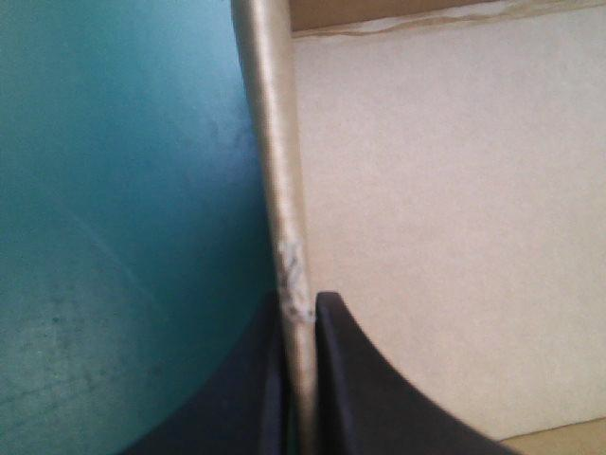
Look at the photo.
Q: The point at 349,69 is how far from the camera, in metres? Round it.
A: 0.20
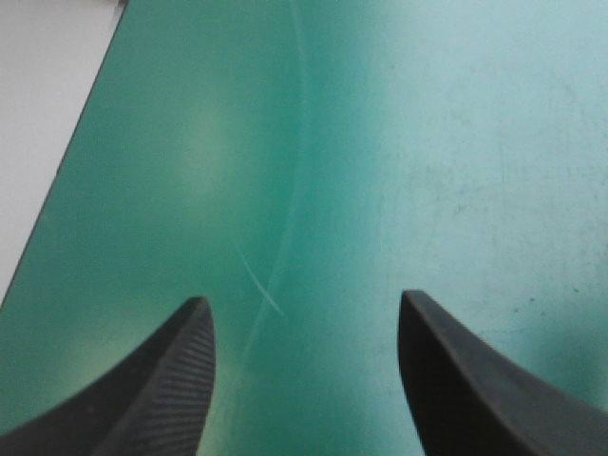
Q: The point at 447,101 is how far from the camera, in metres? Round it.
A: 0.38
